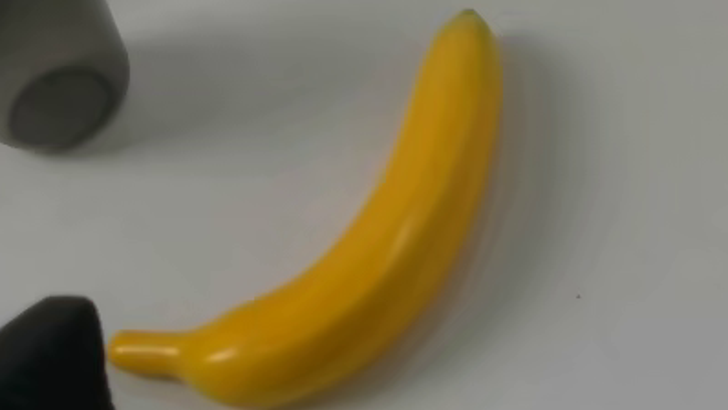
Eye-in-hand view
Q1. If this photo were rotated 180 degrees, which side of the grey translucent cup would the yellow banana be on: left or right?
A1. left

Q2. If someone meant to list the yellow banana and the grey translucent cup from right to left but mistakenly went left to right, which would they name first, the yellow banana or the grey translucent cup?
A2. the grey translucent cup

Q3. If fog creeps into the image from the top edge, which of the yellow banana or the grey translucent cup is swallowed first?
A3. the grey translucent cup

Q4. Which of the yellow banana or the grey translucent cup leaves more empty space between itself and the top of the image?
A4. the yellow banana

